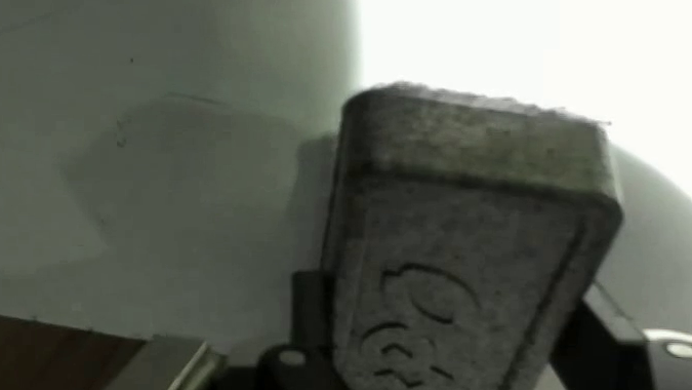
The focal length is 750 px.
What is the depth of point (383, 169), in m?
0.128
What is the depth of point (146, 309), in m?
0.215
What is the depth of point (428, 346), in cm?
15.3
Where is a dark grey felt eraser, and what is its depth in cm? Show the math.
Position in the image: (475, 195)
Opposite edges: (322, 264), (576, 302)
Size in pixels = √((576 − 322)² + (302 − 264)²) = 257 px
Actual size ≈ 4.8 cm
Distance from the camera = focal length × actual size / size in pixels = 750 × 4.8 / 257 = 14.0 cm
